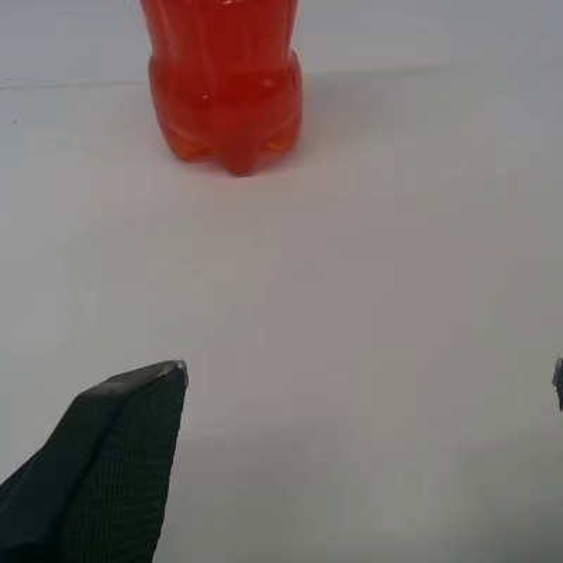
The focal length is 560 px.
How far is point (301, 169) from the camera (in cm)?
22.1
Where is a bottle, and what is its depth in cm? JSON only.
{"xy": [224, 72], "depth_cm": 19.1}
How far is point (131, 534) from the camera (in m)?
0.074
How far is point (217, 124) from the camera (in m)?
0.205
